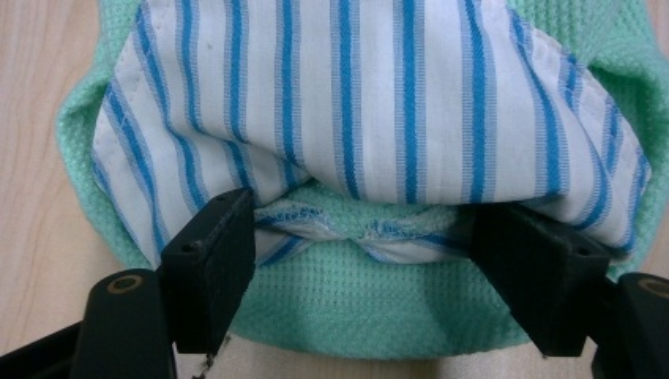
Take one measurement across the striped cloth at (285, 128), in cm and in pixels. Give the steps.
Real span ≈ 12.7 cm
Edges: (94, 134), (624, 120)
Span in pixels = √((624 − 94)² + (134 − 120)²) = 530 px
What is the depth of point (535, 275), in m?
0.069
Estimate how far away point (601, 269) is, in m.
0.061
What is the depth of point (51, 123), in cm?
11.6
